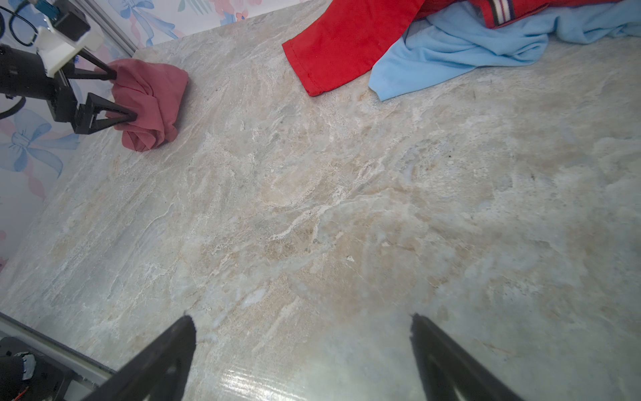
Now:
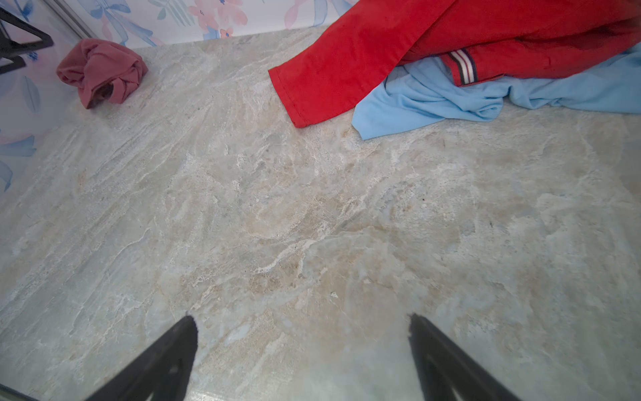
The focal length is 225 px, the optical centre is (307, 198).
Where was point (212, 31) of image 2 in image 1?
[228, 16]
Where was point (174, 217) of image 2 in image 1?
[195, 191]
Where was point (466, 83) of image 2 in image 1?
[500, 23]
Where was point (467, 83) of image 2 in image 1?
[502, 22]
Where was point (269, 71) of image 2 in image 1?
[283, 45]
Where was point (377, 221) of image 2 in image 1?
[396, 182]
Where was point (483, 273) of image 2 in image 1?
[523, 231]
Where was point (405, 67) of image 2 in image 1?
[427, 19]
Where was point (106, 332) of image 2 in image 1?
[137, 297]
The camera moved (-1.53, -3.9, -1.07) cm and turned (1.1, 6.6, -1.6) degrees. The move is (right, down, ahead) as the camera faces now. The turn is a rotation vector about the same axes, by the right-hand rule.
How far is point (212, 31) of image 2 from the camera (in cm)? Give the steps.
Match in image 1: (228, 16)
Lens distortion: small, but non-square pixels can throw off triangulation
Depth by eye ~ 58.7 cm
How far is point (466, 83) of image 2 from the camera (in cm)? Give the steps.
Match in image 1: (500, 23)
Lens distortion: small, but non-square pixels can throw off triangulation
Depth by eye ~ 32.0 cm
